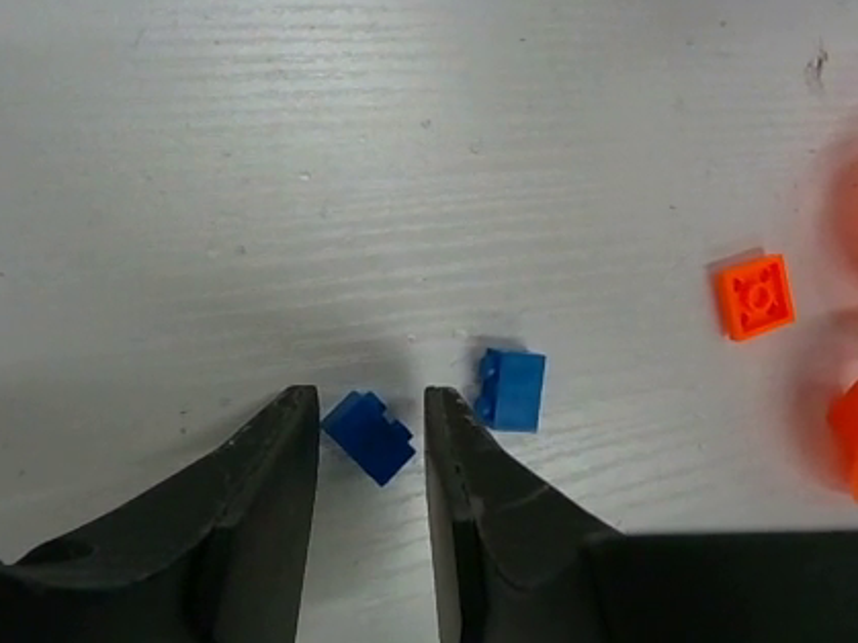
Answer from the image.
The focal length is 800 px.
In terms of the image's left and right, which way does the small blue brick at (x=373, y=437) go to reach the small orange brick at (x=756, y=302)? Right
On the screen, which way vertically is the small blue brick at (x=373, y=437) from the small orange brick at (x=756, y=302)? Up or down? Down
